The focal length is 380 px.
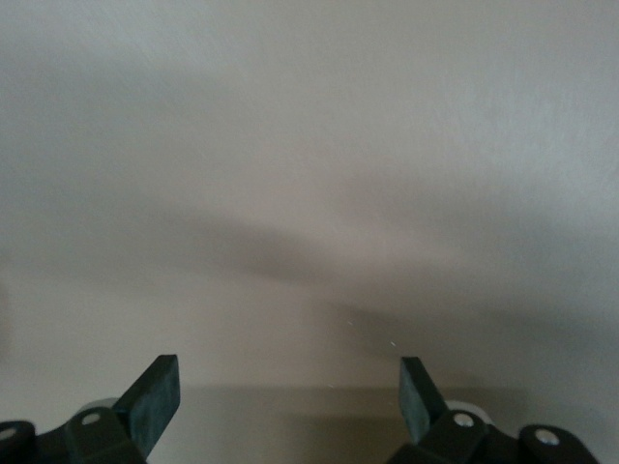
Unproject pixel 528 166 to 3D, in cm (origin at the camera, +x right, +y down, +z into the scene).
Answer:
(13.4, -4.3, 23.1)

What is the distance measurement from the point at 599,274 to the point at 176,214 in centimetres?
28.7

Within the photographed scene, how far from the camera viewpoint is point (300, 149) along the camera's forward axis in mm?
233

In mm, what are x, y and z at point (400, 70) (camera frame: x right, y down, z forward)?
(52, -97, 218)

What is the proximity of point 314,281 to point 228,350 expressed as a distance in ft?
0.28

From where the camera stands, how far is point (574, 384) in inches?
10.91

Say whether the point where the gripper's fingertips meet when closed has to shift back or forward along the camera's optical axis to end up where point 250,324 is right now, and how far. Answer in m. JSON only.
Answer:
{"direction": "forward", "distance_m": 0.108}

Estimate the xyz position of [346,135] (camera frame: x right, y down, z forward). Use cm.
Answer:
(2.1, -6.2, 23.0)

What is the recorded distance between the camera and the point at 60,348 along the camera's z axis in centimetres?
28.4

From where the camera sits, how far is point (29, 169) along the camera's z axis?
244 mm

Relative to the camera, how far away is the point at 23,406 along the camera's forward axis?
0.990 feet

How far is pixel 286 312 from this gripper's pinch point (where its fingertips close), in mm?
104

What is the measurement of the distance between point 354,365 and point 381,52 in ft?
0.70

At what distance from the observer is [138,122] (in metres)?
0.23

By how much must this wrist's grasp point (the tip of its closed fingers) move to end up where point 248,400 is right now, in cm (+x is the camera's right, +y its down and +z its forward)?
(-4.0, 6.7, 12.8)

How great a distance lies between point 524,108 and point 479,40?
0.160 feet

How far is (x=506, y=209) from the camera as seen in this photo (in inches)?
9.44

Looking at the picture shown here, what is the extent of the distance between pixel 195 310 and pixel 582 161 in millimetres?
273

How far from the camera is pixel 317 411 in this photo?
0.962ft

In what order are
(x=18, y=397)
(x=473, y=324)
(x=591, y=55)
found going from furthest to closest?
(x=18, y=397) → (x=473, y=324) → (x=591, y=55)

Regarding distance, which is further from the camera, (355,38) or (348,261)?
(348,261)

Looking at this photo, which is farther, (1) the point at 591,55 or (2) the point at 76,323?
(2) the point at 76,323

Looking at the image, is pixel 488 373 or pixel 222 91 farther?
pixel 488 373

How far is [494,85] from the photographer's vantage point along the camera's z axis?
8.59 inches

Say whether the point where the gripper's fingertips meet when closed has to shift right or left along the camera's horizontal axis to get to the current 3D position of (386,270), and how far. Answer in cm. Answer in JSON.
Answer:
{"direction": "right", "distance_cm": 6.1}

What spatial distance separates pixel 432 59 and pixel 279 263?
0.518 feet

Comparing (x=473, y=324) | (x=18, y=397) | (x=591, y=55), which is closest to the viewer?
(x=591, y=55)
